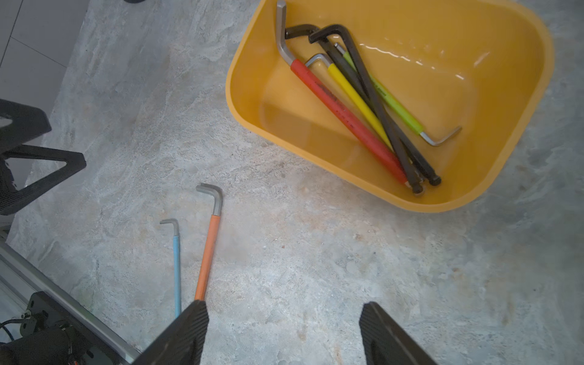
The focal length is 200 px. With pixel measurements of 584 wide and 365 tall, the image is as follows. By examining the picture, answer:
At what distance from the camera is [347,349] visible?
22.5cm

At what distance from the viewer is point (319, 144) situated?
9.91 inches

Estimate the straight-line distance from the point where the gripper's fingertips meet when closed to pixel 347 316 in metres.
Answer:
0.17

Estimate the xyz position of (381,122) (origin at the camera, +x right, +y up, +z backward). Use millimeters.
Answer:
(104, 69, -221)

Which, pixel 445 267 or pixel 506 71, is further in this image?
pixel 445 267

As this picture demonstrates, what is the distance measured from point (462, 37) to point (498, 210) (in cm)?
15.6

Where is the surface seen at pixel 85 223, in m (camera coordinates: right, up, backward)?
(-0.343, -0.051, -0.352)

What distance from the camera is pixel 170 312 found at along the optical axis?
289 millimetres

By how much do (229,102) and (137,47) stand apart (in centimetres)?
28.7

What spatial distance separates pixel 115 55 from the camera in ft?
1.22

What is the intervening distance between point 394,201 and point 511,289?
5.88 inches

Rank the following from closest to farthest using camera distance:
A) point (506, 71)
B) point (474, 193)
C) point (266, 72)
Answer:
point (474, 193) → point (506, 71) → point (266, 72)

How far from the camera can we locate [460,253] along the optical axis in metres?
0.21

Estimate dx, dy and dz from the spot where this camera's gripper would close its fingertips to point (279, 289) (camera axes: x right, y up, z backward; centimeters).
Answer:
(-0.6, -6.2, -15.6)

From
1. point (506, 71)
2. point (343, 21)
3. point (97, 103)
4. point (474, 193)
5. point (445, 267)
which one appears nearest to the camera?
point (474, 193)

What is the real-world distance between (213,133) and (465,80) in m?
0.30

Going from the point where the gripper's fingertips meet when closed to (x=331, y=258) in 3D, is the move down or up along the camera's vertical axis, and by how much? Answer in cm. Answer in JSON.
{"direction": "down", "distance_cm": 2.3}

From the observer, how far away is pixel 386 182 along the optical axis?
0.739ft

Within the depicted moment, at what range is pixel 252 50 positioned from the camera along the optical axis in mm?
231

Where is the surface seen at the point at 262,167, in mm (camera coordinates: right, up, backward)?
(-29, 29, -272)

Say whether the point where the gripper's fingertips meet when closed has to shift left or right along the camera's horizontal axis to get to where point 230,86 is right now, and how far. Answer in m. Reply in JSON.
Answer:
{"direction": "left", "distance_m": 0.058}

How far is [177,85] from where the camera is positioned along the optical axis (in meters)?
0.33

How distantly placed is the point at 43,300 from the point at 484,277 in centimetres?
61.9

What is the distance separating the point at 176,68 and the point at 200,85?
5.7 centimetres

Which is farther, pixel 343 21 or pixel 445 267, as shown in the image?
pixel 343 21

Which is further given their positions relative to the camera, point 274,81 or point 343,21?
point 274,81

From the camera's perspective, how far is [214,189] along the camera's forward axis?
0.943ft
